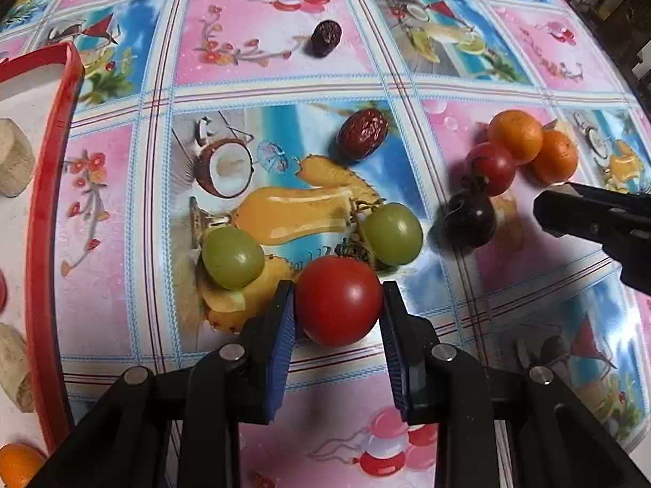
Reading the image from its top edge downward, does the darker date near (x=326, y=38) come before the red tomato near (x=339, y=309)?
Yes.
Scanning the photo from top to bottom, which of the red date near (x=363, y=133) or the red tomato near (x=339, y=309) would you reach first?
The red date.
